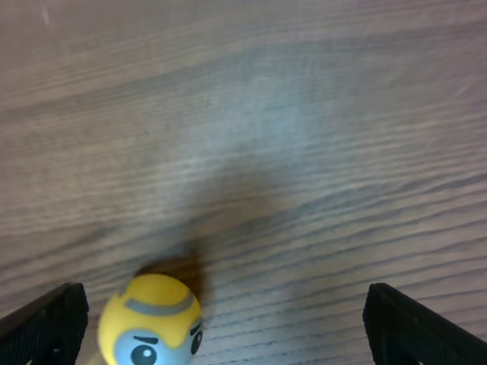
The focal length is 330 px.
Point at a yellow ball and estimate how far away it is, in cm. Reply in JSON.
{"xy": [149, 333], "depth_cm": 16.3}
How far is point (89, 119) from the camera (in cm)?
22.3
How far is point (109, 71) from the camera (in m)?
0.221
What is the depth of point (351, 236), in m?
0.206
